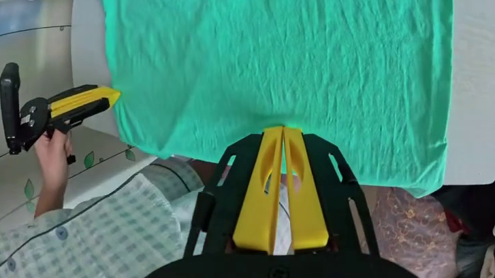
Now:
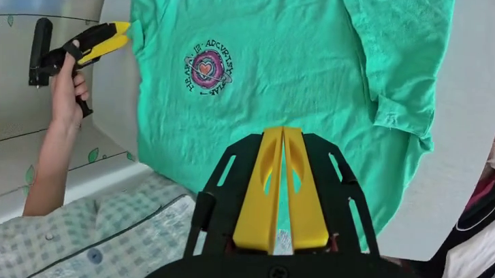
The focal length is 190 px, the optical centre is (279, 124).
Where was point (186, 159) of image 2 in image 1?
[151, 90]
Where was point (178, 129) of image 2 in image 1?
[139, 54]
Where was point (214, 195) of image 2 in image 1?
on the gripper
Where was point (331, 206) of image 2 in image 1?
on the gripper
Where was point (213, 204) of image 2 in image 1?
on the gripper
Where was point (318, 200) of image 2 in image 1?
on the gripper
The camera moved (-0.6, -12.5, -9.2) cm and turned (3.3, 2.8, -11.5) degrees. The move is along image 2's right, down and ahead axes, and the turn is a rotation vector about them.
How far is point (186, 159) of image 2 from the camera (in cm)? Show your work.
Same point in image 1: (151, 90)
Lens distortion: too large to triangulate
Depth ≈ 29.8 cm
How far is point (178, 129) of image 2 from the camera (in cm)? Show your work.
Same point in image 1: (139, 54)
Lens distortion: too large to triangulate
Depth ≈ 29.1 cm
